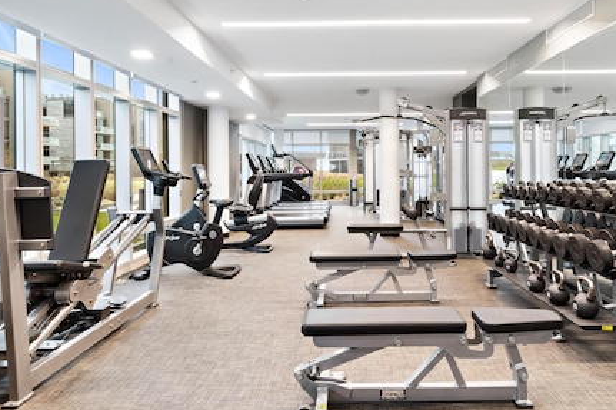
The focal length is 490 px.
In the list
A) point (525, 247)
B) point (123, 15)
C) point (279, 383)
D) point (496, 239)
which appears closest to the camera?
point (279, 383)

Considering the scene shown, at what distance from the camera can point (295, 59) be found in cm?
678

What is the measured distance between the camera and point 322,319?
7.57 ft

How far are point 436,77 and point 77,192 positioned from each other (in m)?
6.40

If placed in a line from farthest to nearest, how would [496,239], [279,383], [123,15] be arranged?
[496,239], [123,15], [279,383]

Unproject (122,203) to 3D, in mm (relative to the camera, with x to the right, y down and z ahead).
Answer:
(-2534, -36, 6920)

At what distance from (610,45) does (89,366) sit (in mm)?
4527

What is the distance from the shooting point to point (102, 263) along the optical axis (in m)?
3.26

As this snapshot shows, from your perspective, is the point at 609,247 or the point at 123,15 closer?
the point at 609,247

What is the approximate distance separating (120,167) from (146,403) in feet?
15.9

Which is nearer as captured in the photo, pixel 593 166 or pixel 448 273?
pixel 593 166

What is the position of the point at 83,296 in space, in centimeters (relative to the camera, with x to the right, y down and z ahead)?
(-136, 55, 314)

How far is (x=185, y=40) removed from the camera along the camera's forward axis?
4.97m

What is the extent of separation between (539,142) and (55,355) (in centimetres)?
497

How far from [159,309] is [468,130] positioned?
4.05 m

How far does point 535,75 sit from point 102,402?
5338 millimetres

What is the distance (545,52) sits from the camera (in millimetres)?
5212

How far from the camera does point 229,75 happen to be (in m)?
6.70

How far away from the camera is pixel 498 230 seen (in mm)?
4659

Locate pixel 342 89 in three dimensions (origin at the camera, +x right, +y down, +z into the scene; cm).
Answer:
(67, -223, 918)

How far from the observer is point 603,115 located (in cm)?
402

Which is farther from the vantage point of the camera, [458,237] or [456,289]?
[458,237]

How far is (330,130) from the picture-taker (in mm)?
17896
